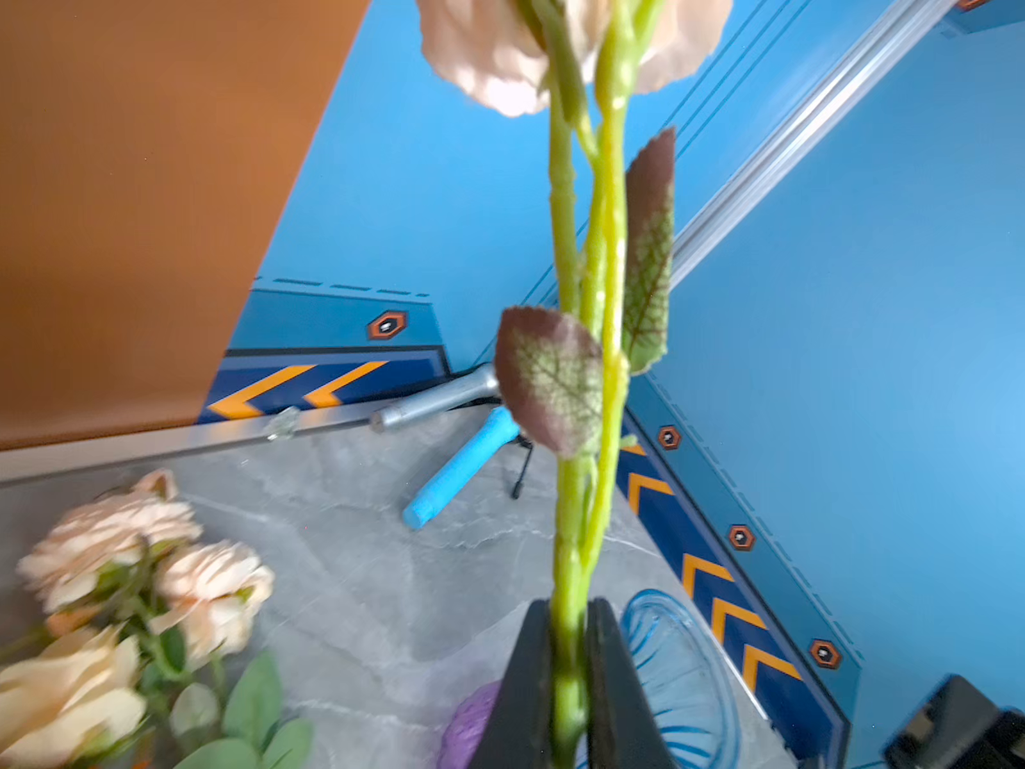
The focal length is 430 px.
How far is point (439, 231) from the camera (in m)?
0.396
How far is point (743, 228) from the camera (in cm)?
72.0
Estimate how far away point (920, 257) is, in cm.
59.8
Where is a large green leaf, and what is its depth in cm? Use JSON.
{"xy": [254, 703], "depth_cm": 27.7}
